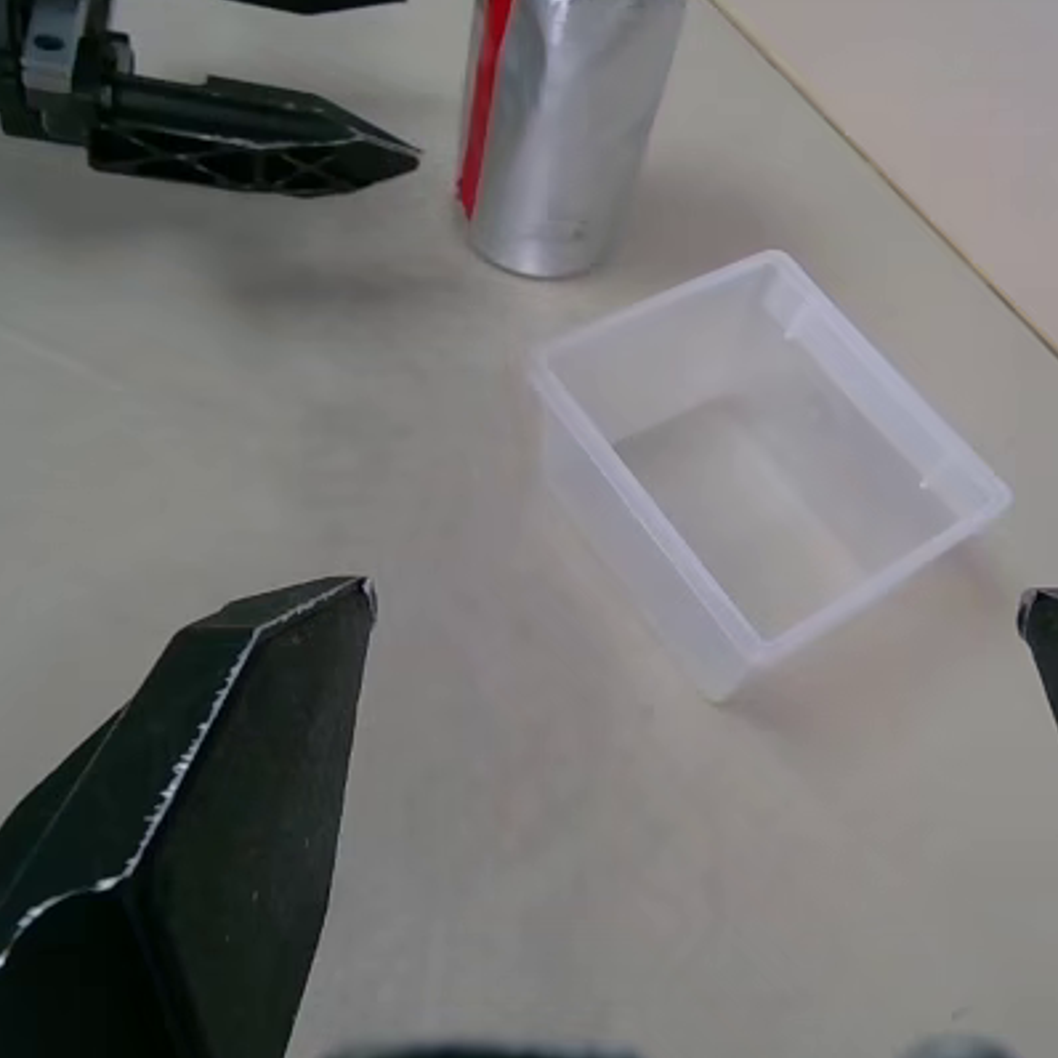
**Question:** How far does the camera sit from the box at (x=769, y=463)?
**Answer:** approx. 28.7 cm

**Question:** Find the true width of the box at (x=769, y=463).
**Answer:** approx. 8.7 cm

